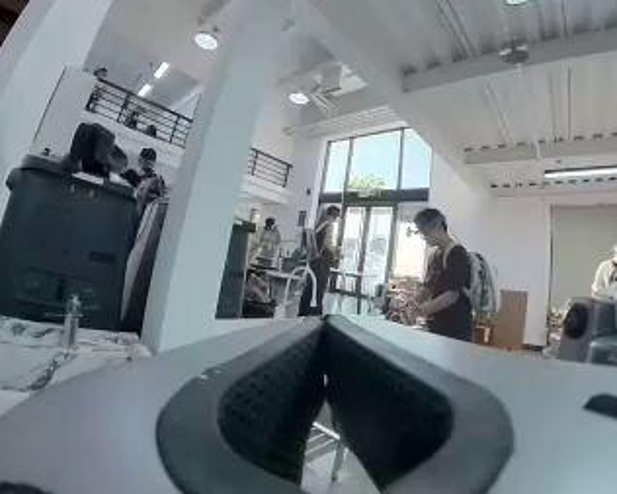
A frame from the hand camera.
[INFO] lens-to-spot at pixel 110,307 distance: 1.17 m
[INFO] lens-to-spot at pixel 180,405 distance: 0.07 m
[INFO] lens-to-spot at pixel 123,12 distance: 3.93 m
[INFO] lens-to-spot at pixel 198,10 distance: 4.44 m
